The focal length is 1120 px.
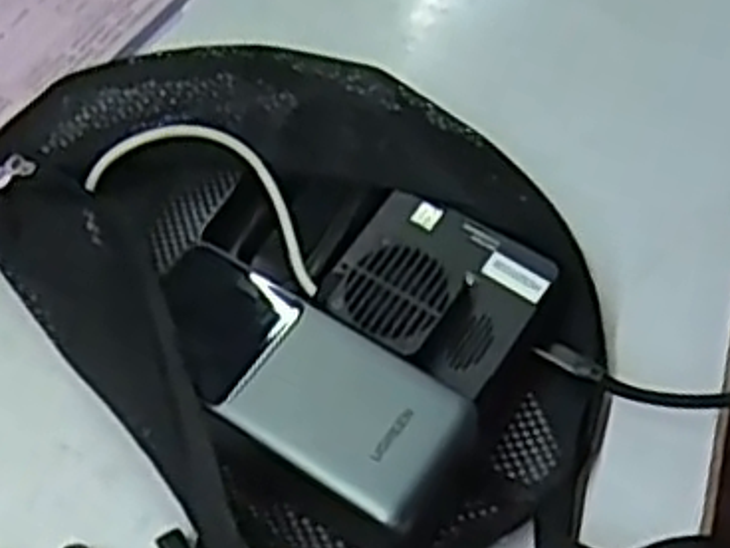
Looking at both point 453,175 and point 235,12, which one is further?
point 235,12

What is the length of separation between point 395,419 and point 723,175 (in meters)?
0.227

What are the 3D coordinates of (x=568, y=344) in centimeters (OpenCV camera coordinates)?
(7.9, 2.7, 43.4)

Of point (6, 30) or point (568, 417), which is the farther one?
point (6, 30)

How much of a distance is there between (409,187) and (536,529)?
0.466 feet

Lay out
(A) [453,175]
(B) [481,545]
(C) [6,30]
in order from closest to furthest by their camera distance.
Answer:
(B) [481,545] → (A) [453,175] → (C) [6,30]

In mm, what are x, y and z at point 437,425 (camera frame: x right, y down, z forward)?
(25, 51, 379)

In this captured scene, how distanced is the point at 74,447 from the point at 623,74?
325 millimetres

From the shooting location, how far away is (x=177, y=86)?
507 mm

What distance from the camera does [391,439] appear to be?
1.244ft

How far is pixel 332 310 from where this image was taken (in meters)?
0.418

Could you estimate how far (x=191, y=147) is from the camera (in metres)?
0.466

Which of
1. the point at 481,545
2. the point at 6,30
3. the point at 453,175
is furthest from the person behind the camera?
the point at 6,30

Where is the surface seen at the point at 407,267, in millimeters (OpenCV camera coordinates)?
(16, -3, 421)

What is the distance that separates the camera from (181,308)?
1.337ft

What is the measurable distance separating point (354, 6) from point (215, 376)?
257mm

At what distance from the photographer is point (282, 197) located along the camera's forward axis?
0.468 m

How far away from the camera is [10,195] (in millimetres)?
464

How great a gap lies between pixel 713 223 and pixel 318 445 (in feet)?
0.733

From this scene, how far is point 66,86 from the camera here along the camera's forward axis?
1.660 ft

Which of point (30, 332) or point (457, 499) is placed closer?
point (457, 499)

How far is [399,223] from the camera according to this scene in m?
0.443

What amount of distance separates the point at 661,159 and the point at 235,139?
0.677 feet
